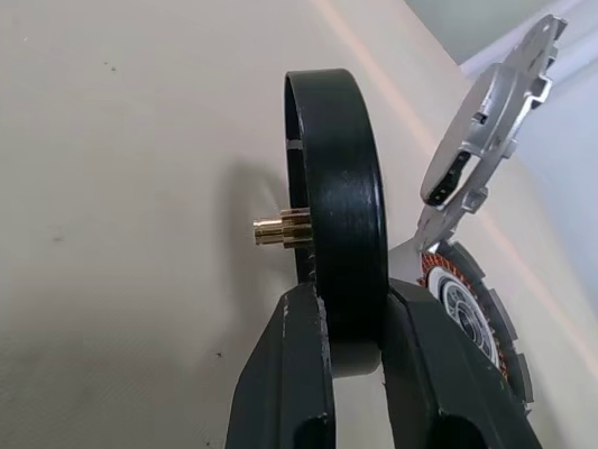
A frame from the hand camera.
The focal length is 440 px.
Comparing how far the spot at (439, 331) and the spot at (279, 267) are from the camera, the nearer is the spot at (439, 331).
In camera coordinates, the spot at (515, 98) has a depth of 0.13 meters.
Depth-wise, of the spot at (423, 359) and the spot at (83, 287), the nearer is the spot at (423, 359).
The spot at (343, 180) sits 0.09 meters from the camera.
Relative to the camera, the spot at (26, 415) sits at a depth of 0.08 meters.
